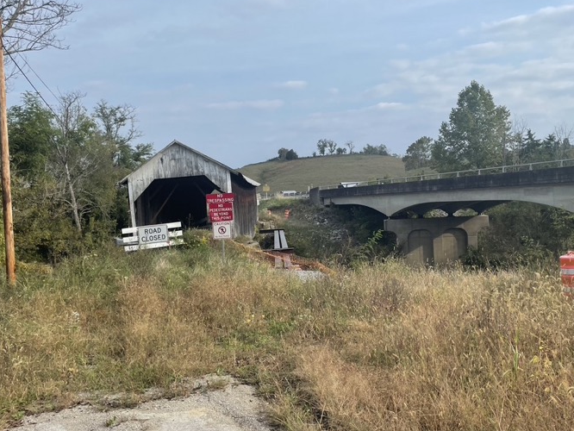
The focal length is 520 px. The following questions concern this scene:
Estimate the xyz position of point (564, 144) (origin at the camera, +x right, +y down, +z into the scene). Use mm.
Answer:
(28276, -7248, 51423)

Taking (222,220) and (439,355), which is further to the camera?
(222,220)

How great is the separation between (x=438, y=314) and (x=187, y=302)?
4.31 meters

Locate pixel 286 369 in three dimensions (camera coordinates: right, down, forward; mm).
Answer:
(-2, 1768, 5988)

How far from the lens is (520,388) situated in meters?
4.14

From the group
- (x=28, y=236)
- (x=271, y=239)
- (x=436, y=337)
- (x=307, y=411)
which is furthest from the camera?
(x=271, y=239)

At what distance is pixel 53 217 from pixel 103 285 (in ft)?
36.3

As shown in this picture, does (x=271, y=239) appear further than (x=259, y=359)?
Yes

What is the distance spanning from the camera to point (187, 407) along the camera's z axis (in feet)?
16.8

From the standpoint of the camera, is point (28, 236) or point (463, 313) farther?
point (28, 236)

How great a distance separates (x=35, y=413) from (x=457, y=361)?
4055 mm

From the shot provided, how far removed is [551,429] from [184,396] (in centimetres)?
348

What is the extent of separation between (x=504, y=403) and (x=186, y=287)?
6.83 metres

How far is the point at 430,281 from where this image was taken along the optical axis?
890 centimetres

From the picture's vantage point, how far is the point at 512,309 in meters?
5.42

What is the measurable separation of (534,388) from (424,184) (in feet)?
111

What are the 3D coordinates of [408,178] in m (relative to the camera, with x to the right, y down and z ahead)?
(10.91, -3.28, 45.66)

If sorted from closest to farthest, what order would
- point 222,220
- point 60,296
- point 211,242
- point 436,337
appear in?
point 436,337, point 60,296, point 222,220, point 211,242

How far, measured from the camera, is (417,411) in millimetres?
4092

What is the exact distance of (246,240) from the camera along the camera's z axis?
30.3 m

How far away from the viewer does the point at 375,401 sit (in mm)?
4428

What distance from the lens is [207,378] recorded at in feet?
19.4

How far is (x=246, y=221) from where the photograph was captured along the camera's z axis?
32.6m
